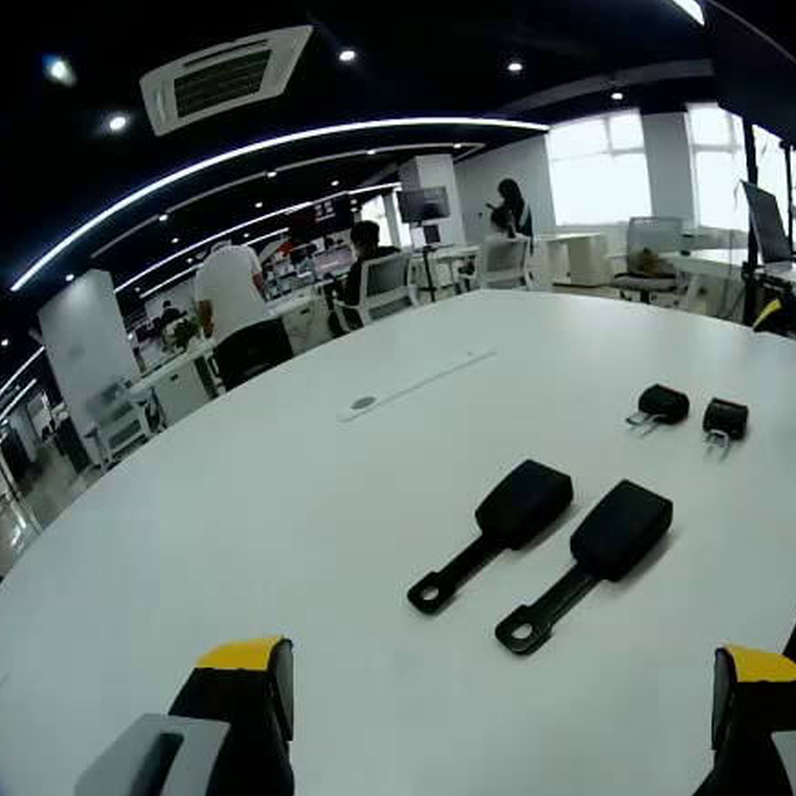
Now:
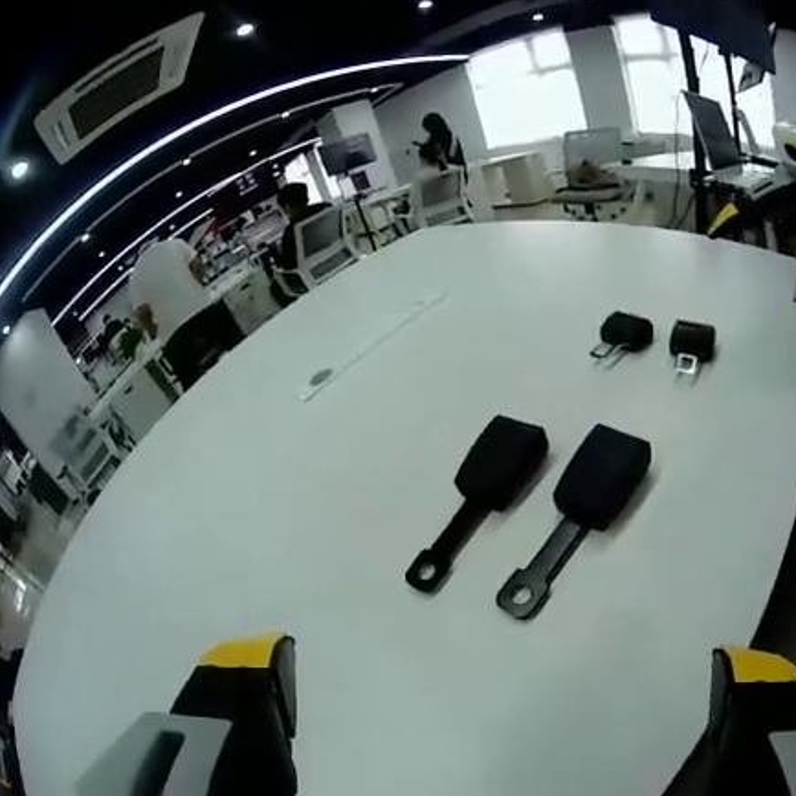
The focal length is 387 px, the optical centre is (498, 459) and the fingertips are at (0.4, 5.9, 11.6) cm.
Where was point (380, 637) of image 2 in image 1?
[369, 650]
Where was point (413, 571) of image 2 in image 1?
[416, 590]
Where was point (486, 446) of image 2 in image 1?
[512, 487]
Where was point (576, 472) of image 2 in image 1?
[595, 522]
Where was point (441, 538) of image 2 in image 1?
[451, 564]
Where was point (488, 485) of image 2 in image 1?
[507, 522]
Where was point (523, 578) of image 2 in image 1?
[527, 615]
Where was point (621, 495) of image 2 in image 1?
[637, 551]
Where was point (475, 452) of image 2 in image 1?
[500, 490]
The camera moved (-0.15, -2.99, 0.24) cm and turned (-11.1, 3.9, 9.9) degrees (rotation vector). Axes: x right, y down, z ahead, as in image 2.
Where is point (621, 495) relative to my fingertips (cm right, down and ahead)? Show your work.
Same point in image 1: (637, 551)
Lens distortion: small
Without the rotation = (637, 551) rotated by (11.1, -3.9, -9.9) degrees = (612, 452)
Disparity in y = 452 - 495 = -43 px
Pixels from centre = 452 - 459 = -7 px
Depth = (focal length × move down - pixels from centre × move ahead) / disparity = (387 × (-2.99) - (-7) × 0.24) / (-43) = (-1157.13 - (-1.68)) / (-43) = -1155.45 / (-43) = 26.9 cm
Right of the camera ≈ 8.9 cm
Down from the camera ≈ 2.6 cm
Offset = (right, down, depth) - fingertips = (8.9, 2.6, 26.9) - (0.4, 5.9, 11.6) = (8.5, -3.3, 15.3) cm
Would closing now pinch that exact spot? no
